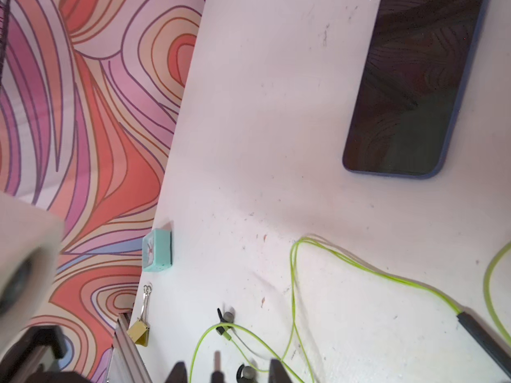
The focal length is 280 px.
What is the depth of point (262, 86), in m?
0.349
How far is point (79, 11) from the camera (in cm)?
47.0
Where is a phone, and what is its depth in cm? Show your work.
Position in the image: (429, 14)
Edge pixels: (366, 58), (463, 83)
Span in the image = √((463 − 366)² + (83 − 58)²) = 100 px
Physical span ≈ 7.7 cm
Depth = focal length × physical span / span in the image = 280 × 7.7 / 100 = 21.6 cm
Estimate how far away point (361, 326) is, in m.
0.212
